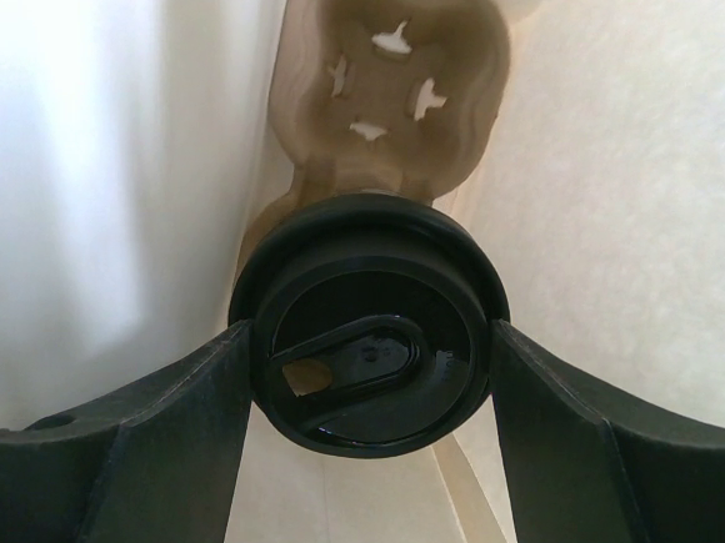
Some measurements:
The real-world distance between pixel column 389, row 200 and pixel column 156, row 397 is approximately 8.2cm.
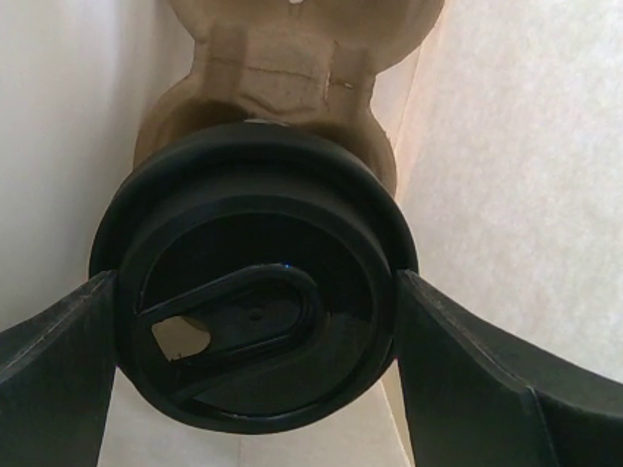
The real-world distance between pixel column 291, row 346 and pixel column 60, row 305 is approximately 5.8cm.
